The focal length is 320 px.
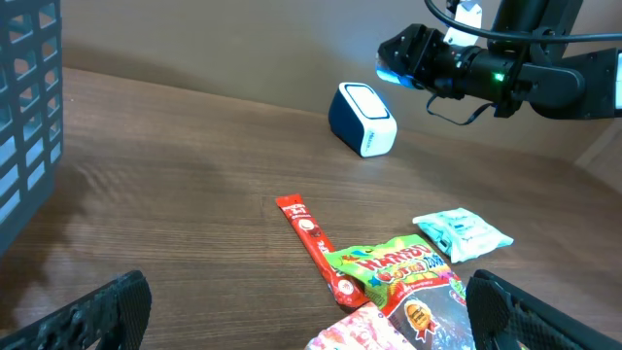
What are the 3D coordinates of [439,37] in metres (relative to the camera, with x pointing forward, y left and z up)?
(0.395, -0.163, 0.175)

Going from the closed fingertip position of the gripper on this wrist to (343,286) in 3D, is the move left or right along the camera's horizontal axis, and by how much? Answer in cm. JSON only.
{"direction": "right", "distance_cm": 3.2}

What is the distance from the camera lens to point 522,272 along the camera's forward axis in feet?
1.356

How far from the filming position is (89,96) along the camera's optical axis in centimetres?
45.3

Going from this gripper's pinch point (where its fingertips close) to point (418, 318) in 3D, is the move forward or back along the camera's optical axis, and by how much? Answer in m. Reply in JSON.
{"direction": "forward", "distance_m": 0.167}

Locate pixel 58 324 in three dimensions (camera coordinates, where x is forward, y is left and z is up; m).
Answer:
(0.064, 0.051, -0.030)

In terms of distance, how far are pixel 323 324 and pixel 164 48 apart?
1.614ft

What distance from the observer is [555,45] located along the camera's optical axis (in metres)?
0.306

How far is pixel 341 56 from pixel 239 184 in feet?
1.122

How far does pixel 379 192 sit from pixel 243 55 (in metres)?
0.333

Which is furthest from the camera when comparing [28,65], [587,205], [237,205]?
[587,205]

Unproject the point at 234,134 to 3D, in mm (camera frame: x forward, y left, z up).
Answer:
(484, 116, 64)

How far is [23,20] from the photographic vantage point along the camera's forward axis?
207mm

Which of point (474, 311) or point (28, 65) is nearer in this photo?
point (474, 311)

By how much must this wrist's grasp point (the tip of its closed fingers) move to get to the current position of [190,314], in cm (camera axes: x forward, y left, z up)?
(14.9, 9.3, -7.4)

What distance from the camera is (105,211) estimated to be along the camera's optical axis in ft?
0.982

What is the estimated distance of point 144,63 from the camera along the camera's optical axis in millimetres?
528

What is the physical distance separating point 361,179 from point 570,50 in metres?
0.585

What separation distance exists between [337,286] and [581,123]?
0.917m

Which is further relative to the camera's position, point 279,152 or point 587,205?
point 587,205

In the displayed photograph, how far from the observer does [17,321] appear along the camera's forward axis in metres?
0.208

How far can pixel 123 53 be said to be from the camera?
512 mm

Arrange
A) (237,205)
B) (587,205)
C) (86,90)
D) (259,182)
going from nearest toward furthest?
(237,205) < (259,182) < (86,90) < (587,205)

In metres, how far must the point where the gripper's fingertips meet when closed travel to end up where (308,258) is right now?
0.237

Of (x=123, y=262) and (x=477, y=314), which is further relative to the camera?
(x=123, y=262)

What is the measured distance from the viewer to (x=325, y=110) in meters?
0.654

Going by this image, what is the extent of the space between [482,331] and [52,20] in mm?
328
